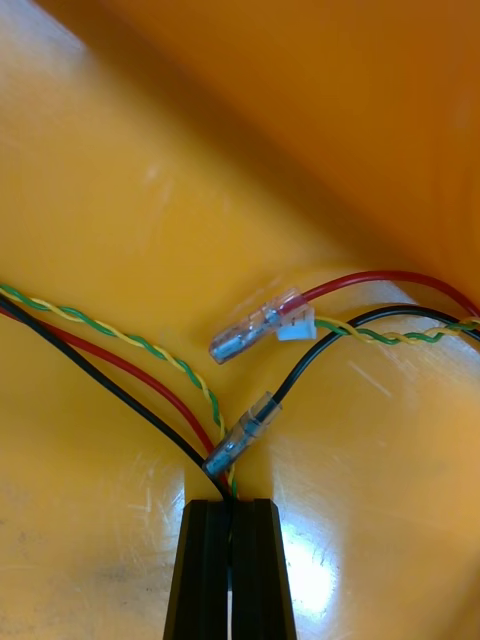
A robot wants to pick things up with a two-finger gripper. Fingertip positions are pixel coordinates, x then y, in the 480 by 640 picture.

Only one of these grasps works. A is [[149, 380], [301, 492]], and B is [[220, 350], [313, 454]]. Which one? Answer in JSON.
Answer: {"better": "A", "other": "blocked"}

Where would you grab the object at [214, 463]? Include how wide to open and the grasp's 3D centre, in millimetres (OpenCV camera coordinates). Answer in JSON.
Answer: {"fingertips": [[187, 399], [287, 459]], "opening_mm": 28, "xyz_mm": [2, 25, 90]}

